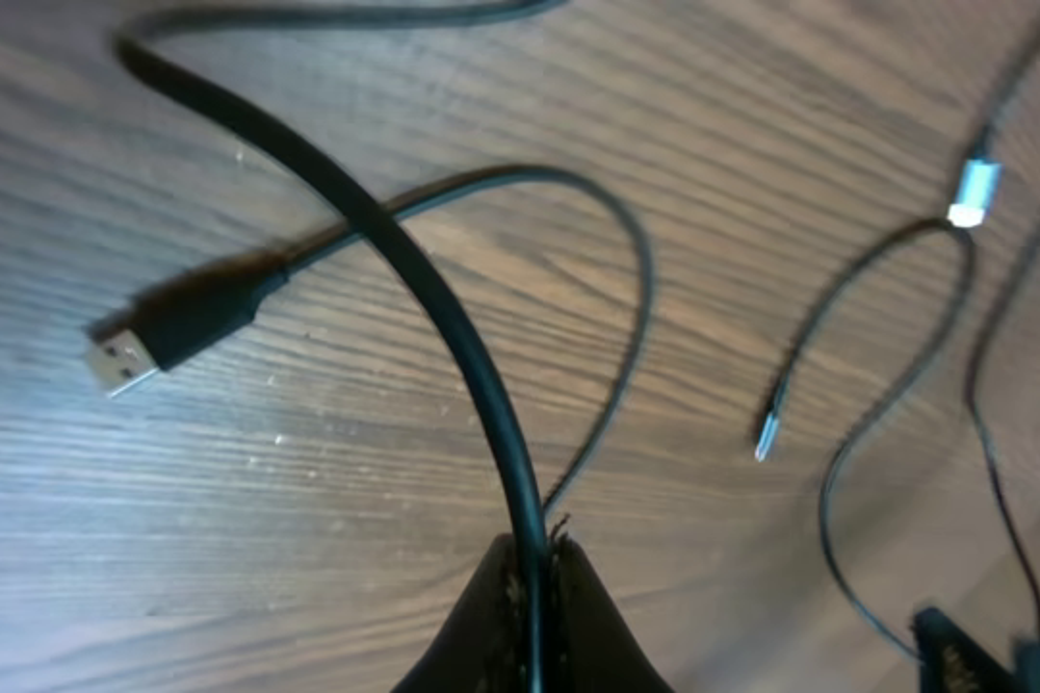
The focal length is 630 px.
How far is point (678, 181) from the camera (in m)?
0.21
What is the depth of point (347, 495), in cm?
21.8
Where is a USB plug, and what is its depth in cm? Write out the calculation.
Pixel: (120, 357)
Opposite edges: (93, 368), (280, 257)
Size in the image = √((280 - 93)² + (368 - 257)²) = 217 px
Real size ≈ 5.4 cm
Distance = focal length · real size / size in the image = 630 · 5.4 / 217 = 15.7 cm
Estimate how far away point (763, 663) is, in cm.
55.1
